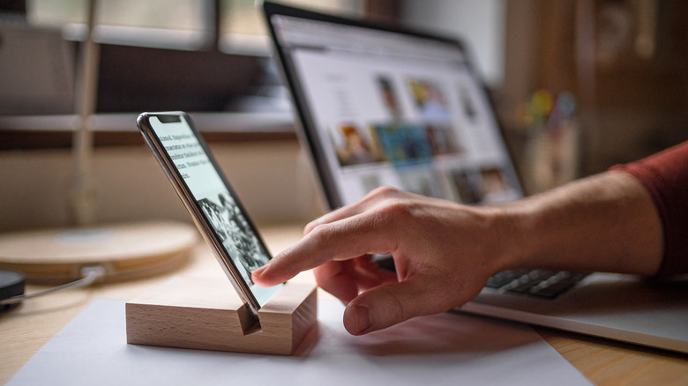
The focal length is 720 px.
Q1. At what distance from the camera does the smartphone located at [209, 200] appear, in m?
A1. 0.438 metres.

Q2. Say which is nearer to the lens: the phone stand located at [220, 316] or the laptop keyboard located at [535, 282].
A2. The phone stand.

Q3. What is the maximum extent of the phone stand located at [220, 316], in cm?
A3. 11.0 centimetres.

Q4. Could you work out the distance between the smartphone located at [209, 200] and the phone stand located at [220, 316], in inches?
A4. 2.8 inches.

